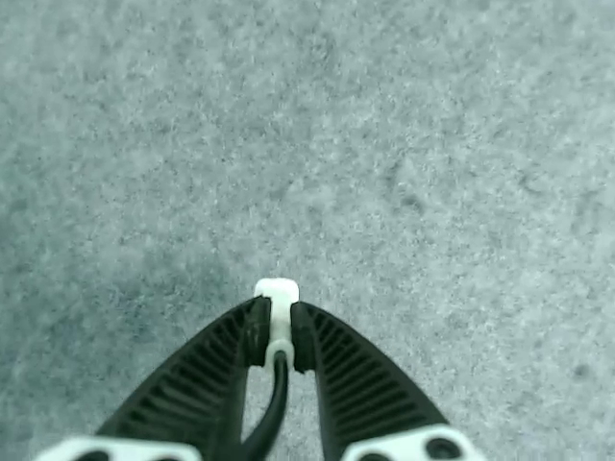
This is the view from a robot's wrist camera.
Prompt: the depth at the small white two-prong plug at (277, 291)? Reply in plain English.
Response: Maybe 14.5 cm.

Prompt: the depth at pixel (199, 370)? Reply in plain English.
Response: Maybe 9.6 cm.

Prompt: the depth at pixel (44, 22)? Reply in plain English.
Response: Maybe 17.4 cm.

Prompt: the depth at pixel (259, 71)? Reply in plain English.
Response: Maybe 17.8 cm.

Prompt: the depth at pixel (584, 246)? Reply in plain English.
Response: Maybe 18.6 cm.

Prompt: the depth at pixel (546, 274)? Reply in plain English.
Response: Maybe 18.6 cm.

